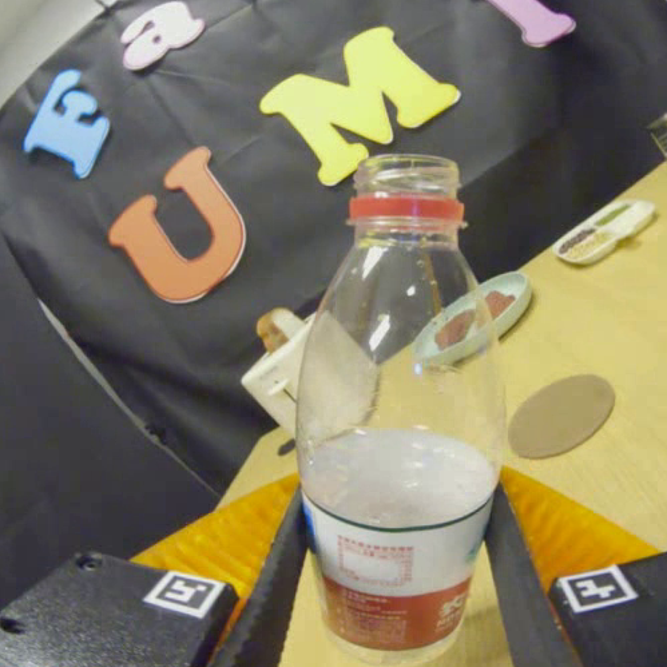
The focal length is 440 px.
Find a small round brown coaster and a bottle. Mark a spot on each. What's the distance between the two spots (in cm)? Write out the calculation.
Small round brown coaster: pixel (560, 413), depth ≈ 29.3 cm
Bottle: pixel (400, 393), depth ≈ 10.1 cm
Gap across the image ≈ 13.7 cm
Depth gap = 29.3 − 10.1 = 19.2 cm
Total distance = √(gap across the image² + depth gap²) = √(13.7² + 19.2²) = 23.6 cm
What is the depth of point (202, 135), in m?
0.799
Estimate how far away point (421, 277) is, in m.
0.105
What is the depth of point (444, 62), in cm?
75.3
